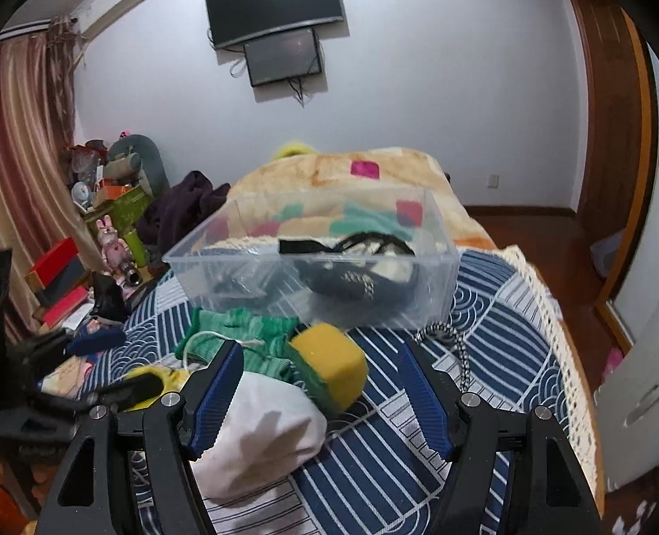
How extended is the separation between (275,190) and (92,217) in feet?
4.580

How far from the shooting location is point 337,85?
123.0 centimetres

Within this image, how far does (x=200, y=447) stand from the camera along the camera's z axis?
0.059m

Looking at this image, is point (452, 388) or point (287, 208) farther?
point (287, 208)

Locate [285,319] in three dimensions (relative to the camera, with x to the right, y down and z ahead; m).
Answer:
(-0.037, 0.044, 0.222)

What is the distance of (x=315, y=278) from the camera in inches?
7.72

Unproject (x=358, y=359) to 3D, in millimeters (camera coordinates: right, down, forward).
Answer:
(14, 46, 129)

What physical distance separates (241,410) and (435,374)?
105 millimetres

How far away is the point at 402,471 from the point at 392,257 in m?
0.137

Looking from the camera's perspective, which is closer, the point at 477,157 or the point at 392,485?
the point at 392,485

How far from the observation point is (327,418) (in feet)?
0.525

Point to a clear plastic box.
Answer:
(440, 269)

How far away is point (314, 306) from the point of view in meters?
0.215

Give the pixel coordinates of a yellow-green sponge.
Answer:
(331,365)

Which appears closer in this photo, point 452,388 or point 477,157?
point 452,388

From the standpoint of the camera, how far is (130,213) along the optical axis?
4.146 feet

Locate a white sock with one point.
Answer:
(266, 435)

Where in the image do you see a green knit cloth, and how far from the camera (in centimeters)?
(257,335), 19.8 centimeters

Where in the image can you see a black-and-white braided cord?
(453, 344)

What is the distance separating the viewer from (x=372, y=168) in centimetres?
74.3

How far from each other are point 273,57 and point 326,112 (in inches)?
17.26

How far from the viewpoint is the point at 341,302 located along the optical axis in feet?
0.679
